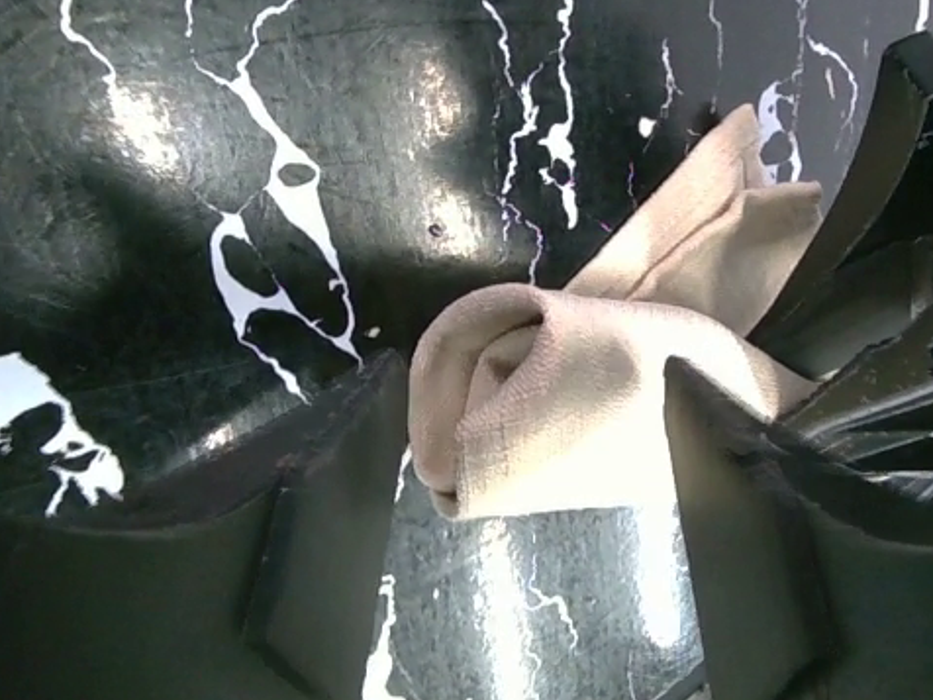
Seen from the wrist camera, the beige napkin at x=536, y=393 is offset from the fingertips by 0.1 centimeters to the left.
